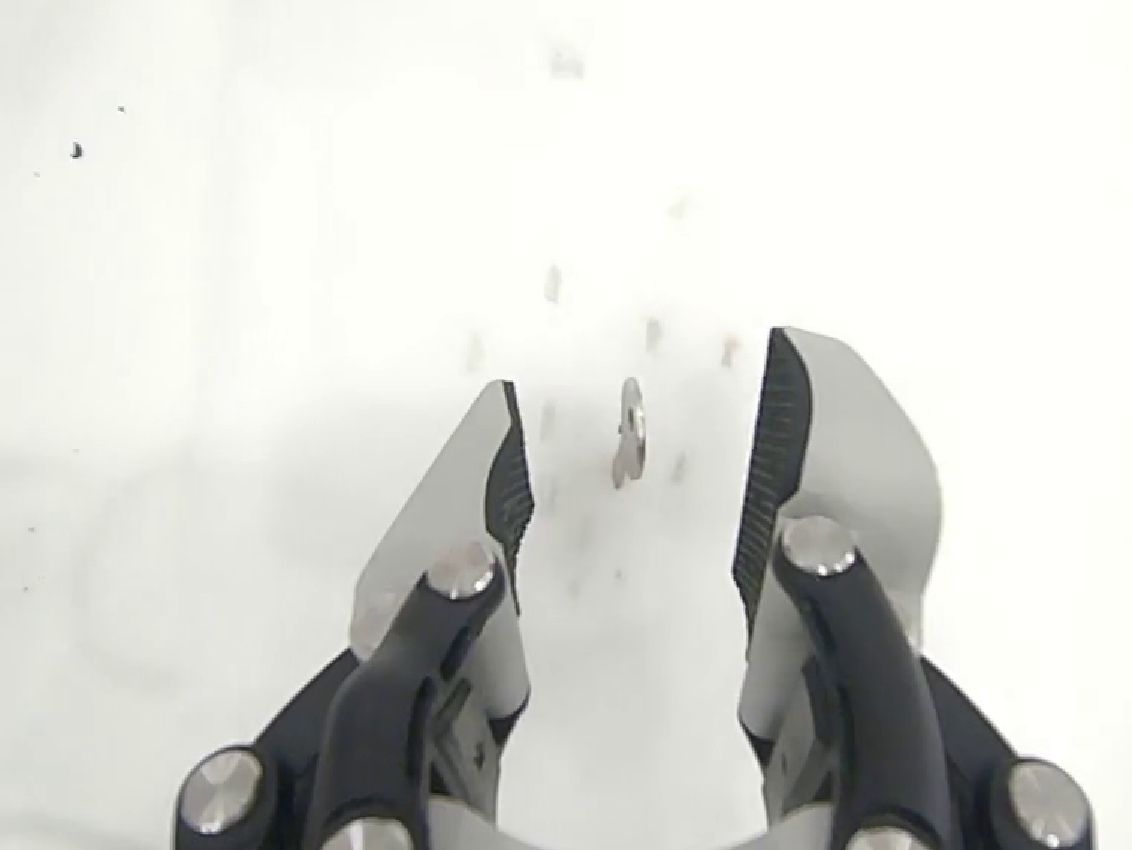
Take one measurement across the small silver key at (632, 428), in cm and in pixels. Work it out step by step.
Real size ≈ 2.2 cm
Edge pixels: (626, 483), (638, 384)
Apparent size = √((638 - 626)² + (483 - 384)²) = 100 px
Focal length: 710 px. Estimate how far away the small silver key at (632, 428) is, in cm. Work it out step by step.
Depth = focal length · real size / apparent size = 710 · 2.2 / 100 = 15.6 cm
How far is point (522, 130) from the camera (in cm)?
15.8
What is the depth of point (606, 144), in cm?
15.8
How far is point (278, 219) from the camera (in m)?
0.159
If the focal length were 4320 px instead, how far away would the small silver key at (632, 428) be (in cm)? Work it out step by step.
Depth = focal length · real size / apparent size = 4320 · 2.2 / 100 = 95.0 cm
